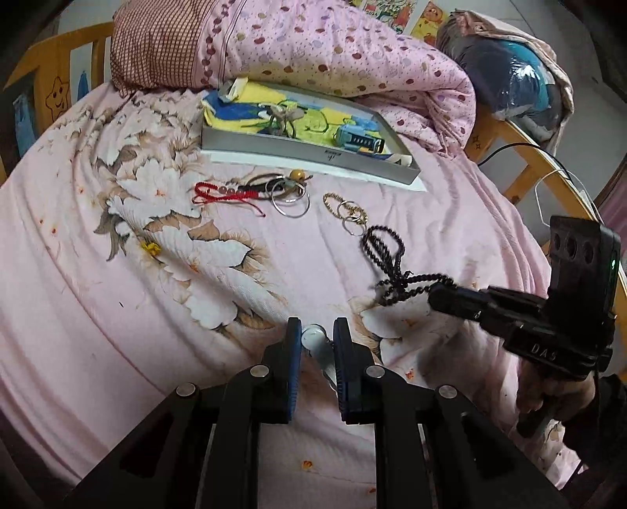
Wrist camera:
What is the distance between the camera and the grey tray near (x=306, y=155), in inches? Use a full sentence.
The distance between the lens and the grey tray near (x=306, y=155) is 12.3 inches.
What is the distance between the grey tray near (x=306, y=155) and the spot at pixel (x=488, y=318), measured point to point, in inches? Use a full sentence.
Going straight from the grey tray near (x=306, y=155) to the spot at pixel (x=488, y=318) covers 11.6 inches.
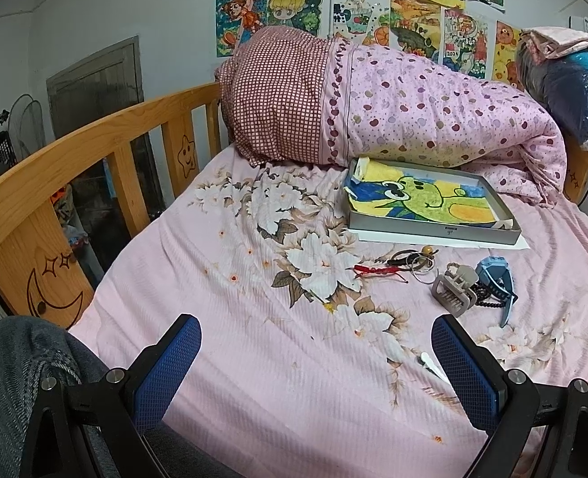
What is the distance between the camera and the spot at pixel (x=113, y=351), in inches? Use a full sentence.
The distance between the lens and the spot at pixel (x=113, y=351) is 9.5 inches.
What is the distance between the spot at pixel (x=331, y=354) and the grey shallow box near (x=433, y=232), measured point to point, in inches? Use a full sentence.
Going straight from the spot at pixel (x=331, y=354) to the grey shallow box near (x=433, y=232) covers 11.7 inches.
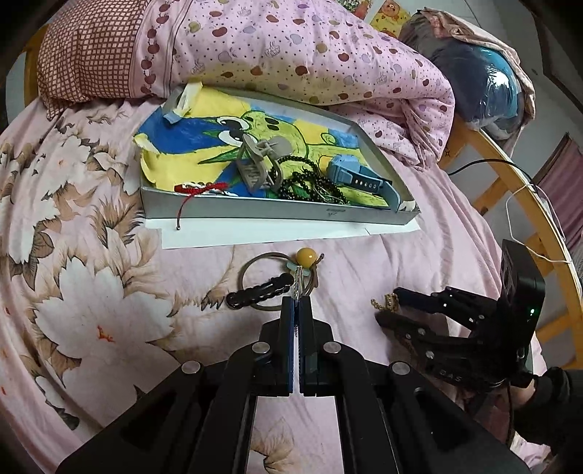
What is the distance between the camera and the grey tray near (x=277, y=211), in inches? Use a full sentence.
The distance between the lens and the grey tray near (x=277, y=211) is 8.1 inches.
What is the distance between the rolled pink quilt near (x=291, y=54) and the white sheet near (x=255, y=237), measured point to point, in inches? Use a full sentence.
Going straight from the rolled pink quilt near (x=291, y=54) to the white sheet near (x=255, y=237) covers 10.9 inches.
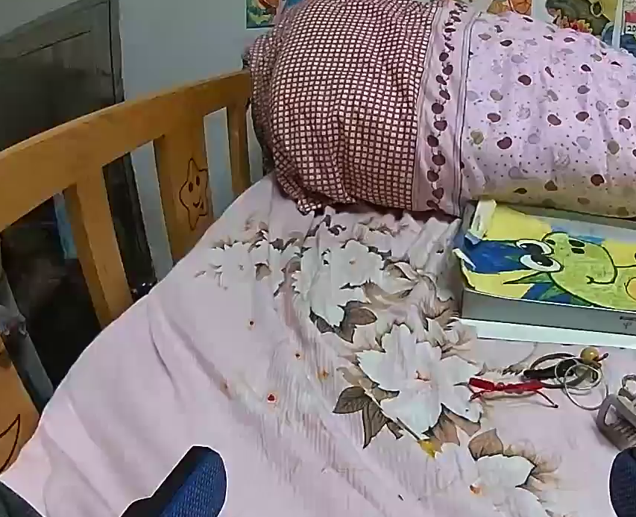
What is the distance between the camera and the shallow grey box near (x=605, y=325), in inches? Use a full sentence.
The distance between the lens and the shallow grey box near (x=605, y=325) is 16.0 inches.
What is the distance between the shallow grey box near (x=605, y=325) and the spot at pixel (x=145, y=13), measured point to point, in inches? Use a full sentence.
Going straight from the shallow grey box near (x=605, y=325) to the spot at pixel (x=145, y=13) covers 59.8 inches.
